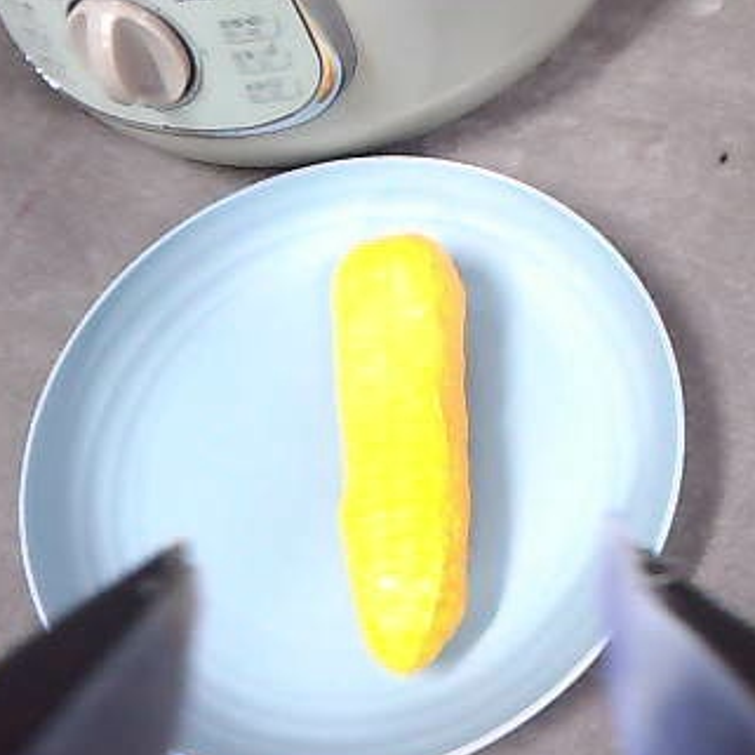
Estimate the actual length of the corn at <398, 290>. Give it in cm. ~12.7 cm
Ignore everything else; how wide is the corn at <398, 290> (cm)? ~3.5 cm
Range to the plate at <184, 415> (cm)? ~34.9 cm
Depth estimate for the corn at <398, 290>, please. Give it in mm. ~312 mm
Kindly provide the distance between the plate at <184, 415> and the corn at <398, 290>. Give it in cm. ~8.9 cm
